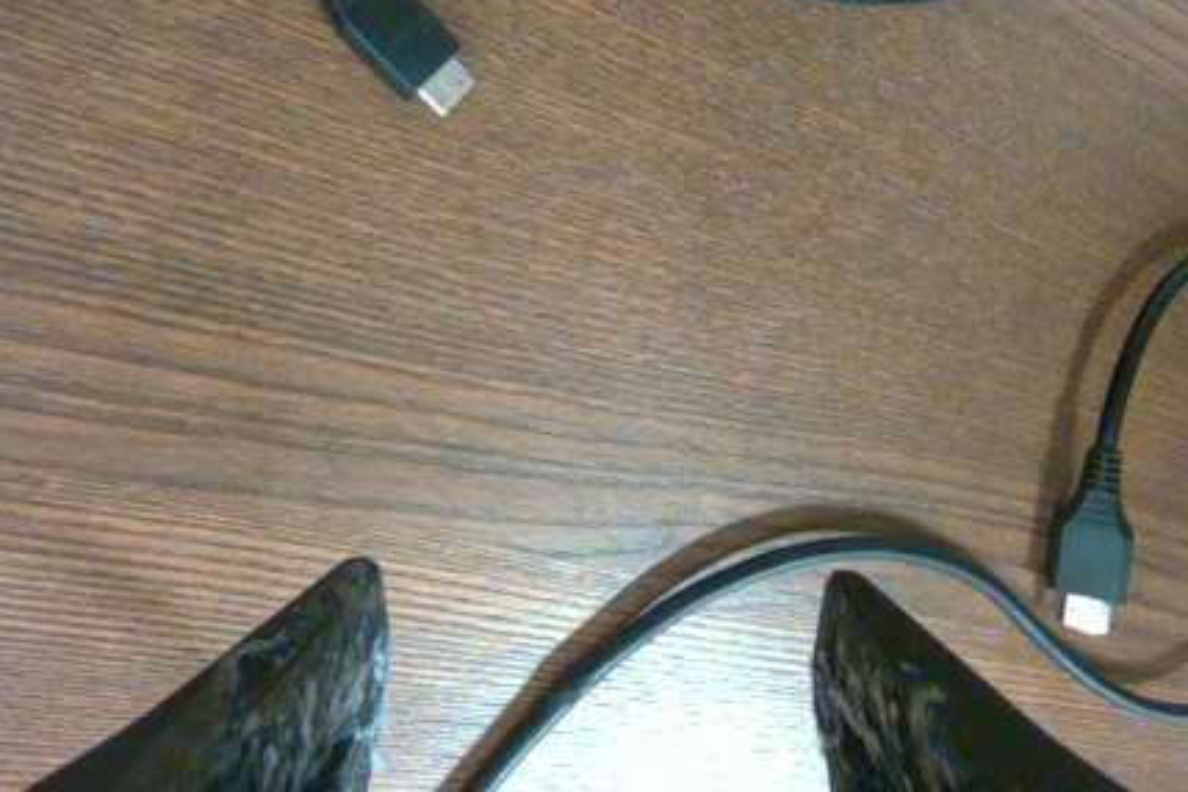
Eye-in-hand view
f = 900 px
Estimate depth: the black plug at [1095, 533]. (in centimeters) Roughly 25.4 centimeters from the viewpoint.
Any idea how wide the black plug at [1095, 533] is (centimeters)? I'd say 2.2 centimeters.
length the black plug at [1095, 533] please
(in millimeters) 53 millimeters, roughly.
